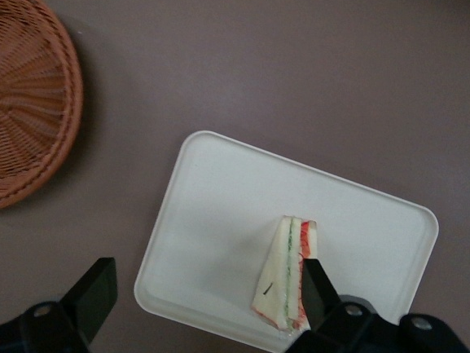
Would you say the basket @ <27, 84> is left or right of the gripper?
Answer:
left
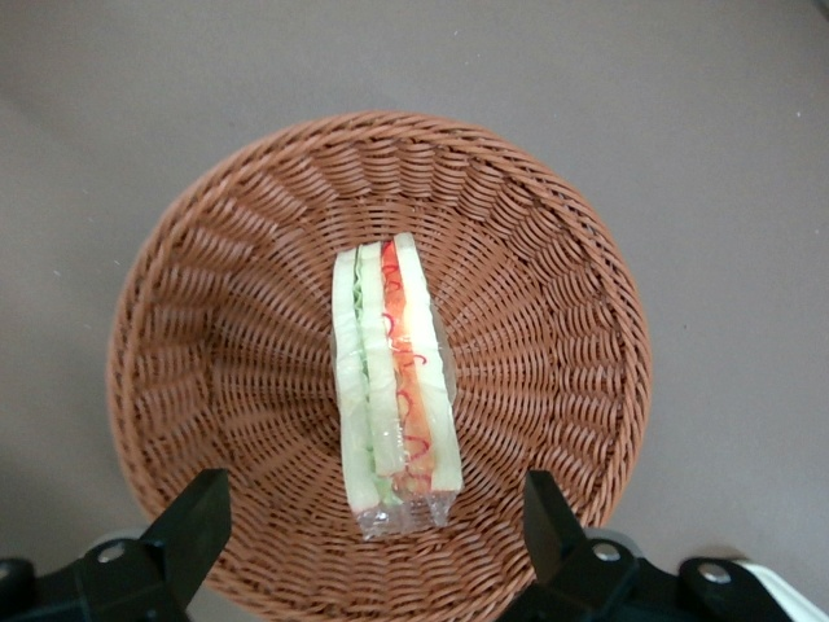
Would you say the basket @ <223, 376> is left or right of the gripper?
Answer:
left
